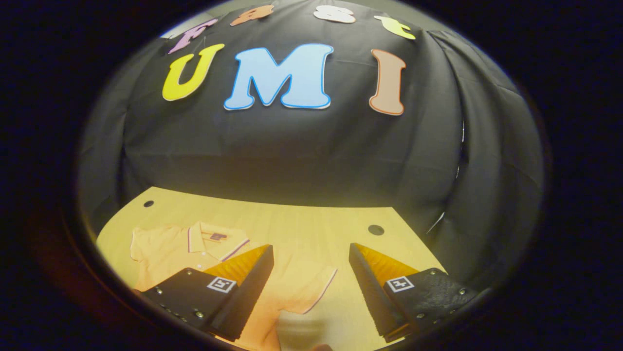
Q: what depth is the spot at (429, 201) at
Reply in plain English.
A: It's 545 millimeters away.
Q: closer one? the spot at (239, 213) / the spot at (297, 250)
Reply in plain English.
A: The spot at (297, 250).
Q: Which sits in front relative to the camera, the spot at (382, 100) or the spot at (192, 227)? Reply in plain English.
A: The spot at (192, 227) is closer.
